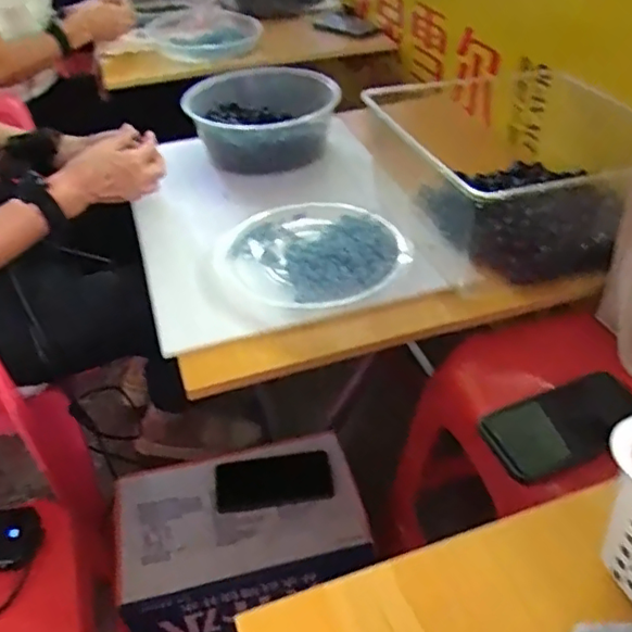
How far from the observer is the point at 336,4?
5.105ft

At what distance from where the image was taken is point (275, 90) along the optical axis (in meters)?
1.052

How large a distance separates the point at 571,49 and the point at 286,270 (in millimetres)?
1715

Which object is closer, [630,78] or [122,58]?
[122,58]

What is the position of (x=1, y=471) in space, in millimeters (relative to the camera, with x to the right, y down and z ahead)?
(-603, 299, 1223)

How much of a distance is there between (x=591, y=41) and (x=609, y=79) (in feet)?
0.489

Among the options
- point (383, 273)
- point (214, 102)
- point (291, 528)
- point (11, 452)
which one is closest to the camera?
point (383, 273)

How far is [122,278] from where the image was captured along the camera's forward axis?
0.816m

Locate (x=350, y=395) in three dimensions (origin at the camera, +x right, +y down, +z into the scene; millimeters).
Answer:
(55, 128, 1020)

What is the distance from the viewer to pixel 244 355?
2.161 ft

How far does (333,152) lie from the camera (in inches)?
40.96

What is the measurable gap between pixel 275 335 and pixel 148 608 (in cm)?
39.2

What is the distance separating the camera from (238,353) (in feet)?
2.177

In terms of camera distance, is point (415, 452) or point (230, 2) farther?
point (230, 2)

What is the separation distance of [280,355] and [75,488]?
0.472 metres

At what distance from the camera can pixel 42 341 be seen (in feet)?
2.645

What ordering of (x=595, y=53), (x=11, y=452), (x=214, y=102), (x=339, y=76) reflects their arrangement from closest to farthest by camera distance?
1. (x=214, y=102)
2. (x=11, y=452)
3. (x=339, y=76)
4. (x=595, y=53)

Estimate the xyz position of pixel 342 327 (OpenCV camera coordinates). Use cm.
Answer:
(2.9, 1.3, 70.0)

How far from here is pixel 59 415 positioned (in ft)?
2.939

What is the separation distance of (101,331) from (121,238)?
0.424 feet

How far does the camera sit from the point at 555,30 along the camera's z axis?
1991 millimetres

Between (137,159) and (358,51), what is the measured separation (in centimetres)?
86.4
